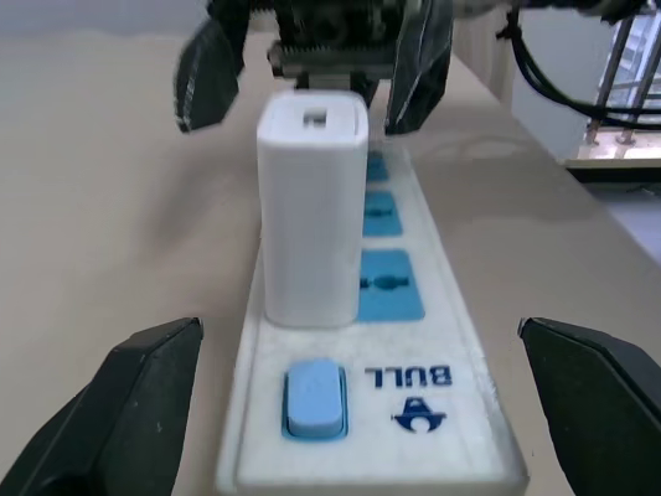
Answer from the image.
> what is distance between the charger and the blue switch
a: 2.1 centimetres b: 1.1 centimetres c: 0.5 centimetres d: 4.2 centimetres
d: 4.2 centimetres
> how far away is the charger from the camera in this shot
a: 11.0 centimetres b: 17.7 centimetres c: 6.8 centimetres d: 28.4 centimetres
a: 11.0 centimetres
> Can the hand, opened 3.1 centimetres, get around the blue switch?
a: Yes b: No
a: Yes
> Range to the blue switch?
a: 5.0 centimetres b: 10.6 centimetres
b: 10.6 centimetres
